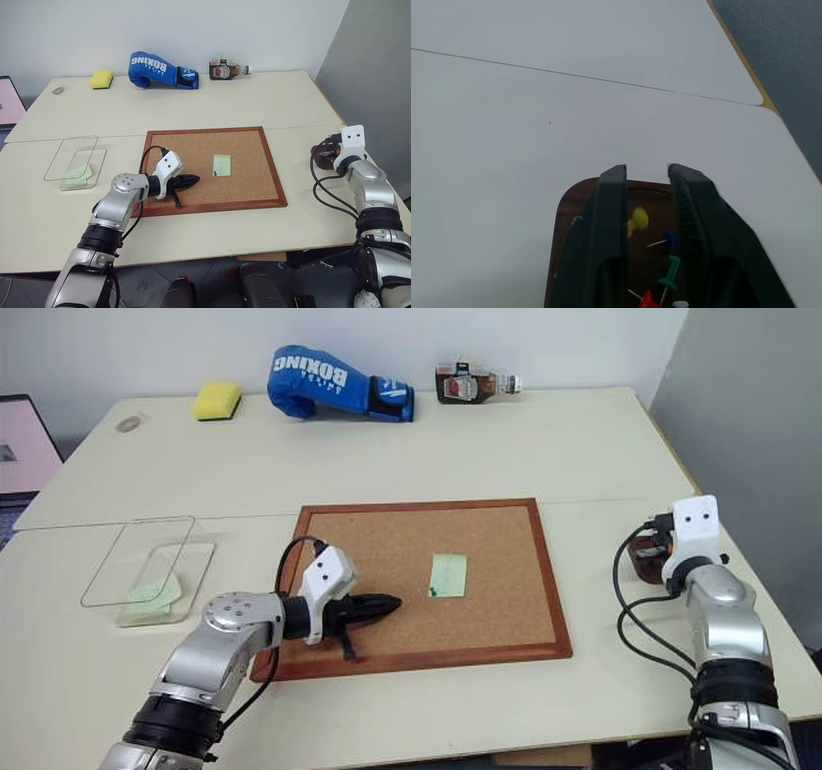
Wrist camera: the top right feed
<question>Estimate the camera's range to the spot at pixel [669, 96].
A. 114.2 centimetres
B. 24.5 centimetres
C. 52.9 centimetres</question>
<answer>B. 24.5 centimetres</answer>
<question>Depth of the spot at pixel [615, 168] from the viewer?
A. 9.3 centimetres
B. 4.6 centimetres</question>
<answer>A. 9.3 centimetres</answer>
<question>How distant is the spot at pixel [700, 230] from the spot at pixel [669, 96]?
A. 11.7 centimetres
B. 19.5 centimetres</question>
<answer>B. 19.5 centimetres</answer>
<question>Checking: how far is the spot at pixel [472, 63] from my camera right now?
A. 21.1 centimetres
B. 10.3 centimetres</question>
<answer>A. 21.1 centimetres</answer>
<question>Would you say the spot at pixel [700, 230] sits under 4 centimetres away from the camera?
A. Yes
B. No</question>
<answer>B. No</answer>
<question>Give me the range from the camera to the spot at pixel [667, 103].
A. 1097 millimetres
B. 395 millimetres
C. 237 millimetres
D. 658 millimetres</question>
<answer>C. 237 millimetres</answer>
